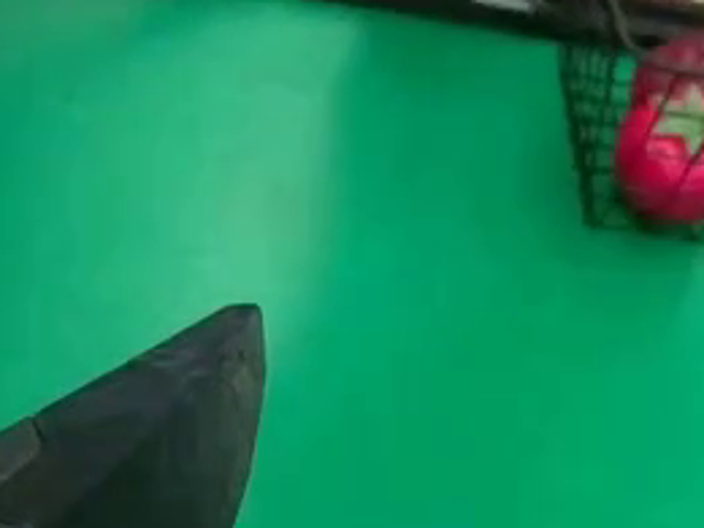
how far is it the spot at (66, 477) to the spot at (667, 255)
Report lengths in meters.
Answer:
0.434 meters
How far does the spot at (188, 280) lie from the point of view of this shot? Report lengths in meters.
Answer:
0.412 meters
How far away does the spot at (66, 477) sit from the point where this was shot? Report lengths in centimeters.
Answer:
7.0 centimeters
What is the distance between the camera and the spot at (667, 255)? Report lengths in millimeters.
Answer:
459 millimeters
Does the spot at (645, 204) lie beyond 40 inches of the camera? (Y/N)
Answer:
N
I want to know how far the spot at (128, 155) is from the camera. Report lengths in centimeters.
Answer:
46.8 centimeters
